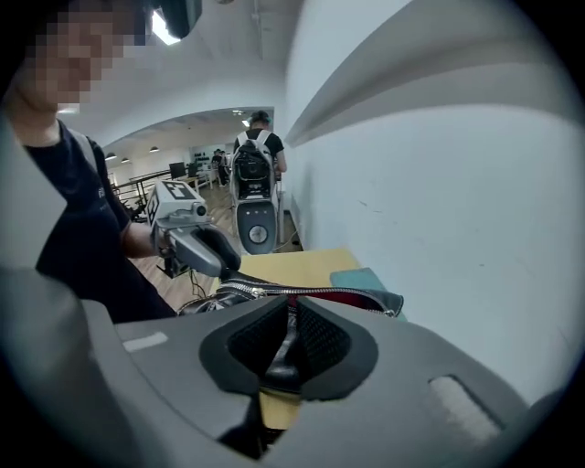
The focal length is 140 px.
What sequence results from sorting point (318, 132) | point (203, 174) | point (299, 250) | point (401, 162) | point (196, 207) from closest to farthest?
point (196, 207) < point (401, 162) < point (318, 132) < point (299, 250) < point (203, 174)

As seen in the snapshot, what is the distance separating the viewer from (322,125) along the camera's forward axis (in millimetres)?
835

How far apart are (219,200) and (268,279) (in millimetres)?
3941

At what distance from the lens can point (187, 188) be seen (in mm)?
223

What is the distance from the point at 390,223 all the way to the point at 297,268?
379 mm

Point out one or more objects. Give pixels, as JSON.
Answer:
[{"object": "person", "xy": [275, 146]}]

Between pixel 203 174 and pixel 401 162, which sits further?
pixel 203 174

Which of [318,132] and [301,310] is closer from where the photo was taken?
[301,310]

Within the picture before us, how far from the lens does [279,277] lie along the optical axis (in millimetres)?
509

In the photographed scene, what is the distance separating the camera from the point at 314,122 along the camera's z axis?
3.164 ft

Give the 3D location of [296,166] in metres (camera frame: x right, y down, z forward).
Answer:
(0.065, -0.958, 1.965)

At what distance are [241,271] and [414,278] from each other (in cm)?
59.0

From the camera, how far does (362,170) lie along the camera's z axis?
0.494 metres

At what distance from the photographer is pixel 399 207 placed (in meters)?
0.335

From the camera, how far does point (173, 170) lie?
247.8cm

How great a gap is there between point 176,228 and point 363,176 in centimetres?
59.4

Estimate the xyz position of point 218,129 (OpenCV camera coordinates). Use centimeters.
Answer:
(-218.4, -302.0, 329.3)

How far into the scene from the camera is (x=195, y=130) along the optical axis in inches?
123.19
